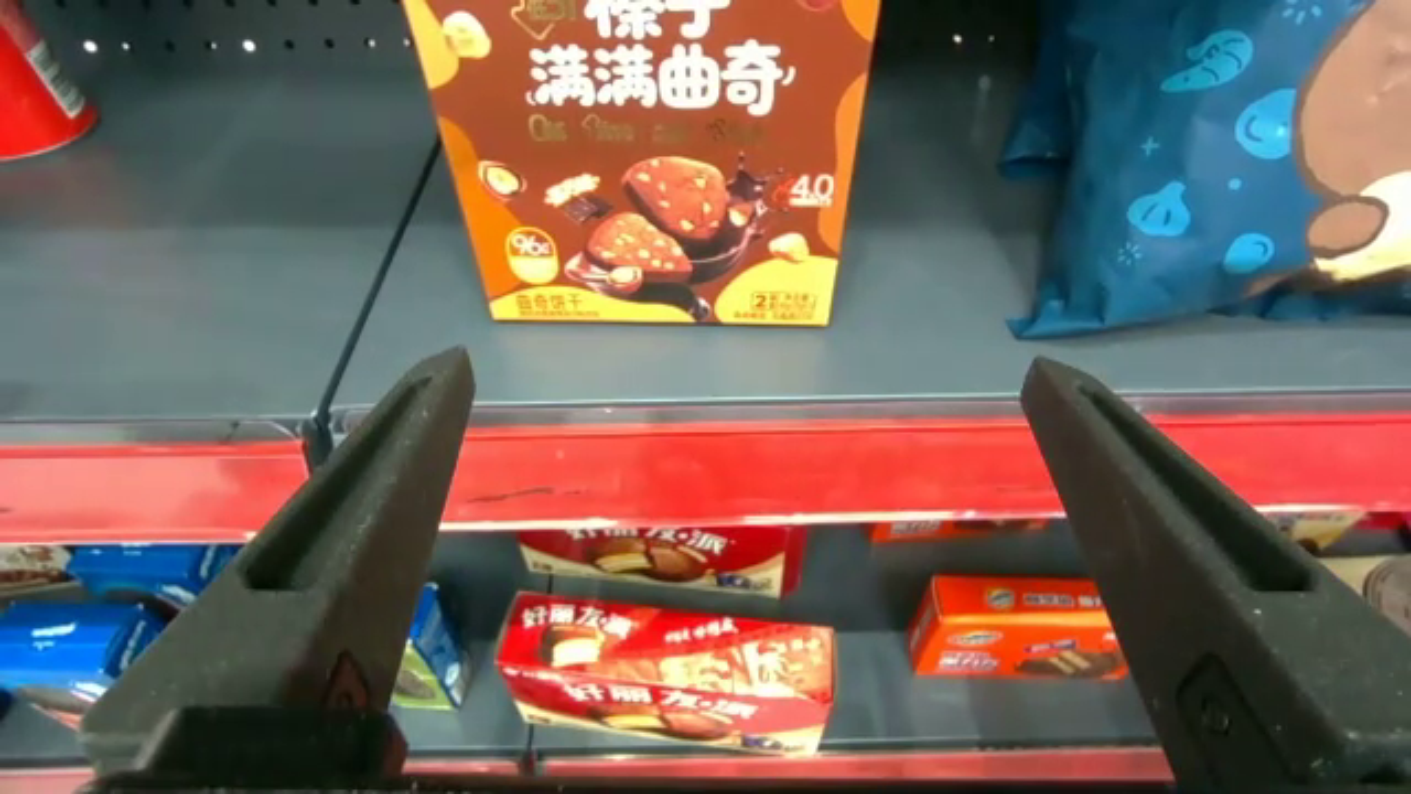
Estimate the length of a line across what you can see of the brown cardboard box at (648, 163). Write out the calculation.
True size ≈ 13.2 cm
Endpoints: (448, 163), (854, 163)
Size in the image = 854 − 448 = 406 px
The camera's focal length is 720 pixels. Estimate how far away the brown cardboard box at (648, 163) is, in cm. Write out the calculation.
Depth = focal length × true size ÷ size in the image = 720 × 13.2 ÷ 406 = 23.4 cm
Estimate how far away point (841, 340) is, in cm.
28.3
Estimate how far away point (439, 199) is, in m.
0.353
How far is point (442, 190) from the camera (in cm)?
35.9
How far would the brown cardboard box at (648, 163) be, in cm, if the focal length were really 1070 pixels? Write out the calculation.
Depth = focal length × true size ÷ size in the image = 1070 × 13.2 ÷ 406 = 34.8 cm
